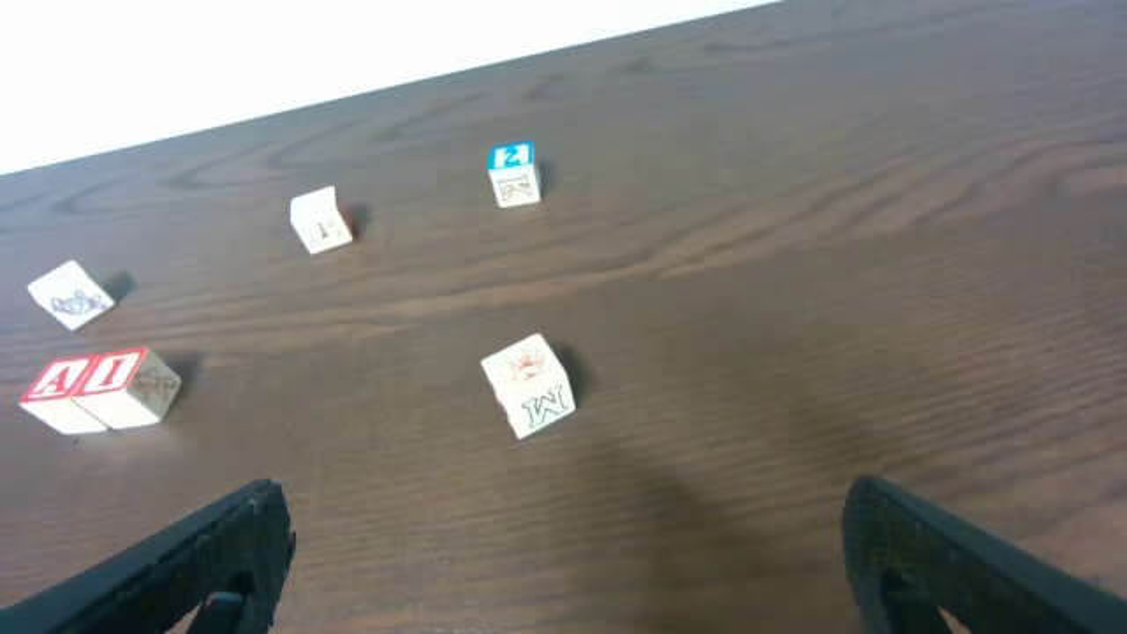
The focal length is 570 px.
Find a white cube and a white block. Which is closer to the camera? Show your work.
White cube: at (127, 390), depth ≈ 29.1 cm
White block: at (319, 221), depth ≈ 37.6 cm
Comparison: 29.1 < 37.6
Closer to the camera: white cube
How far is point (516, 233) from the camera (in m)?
0.368
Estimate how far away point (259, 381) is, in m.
0.316
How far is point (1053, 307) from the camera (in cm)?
26.3
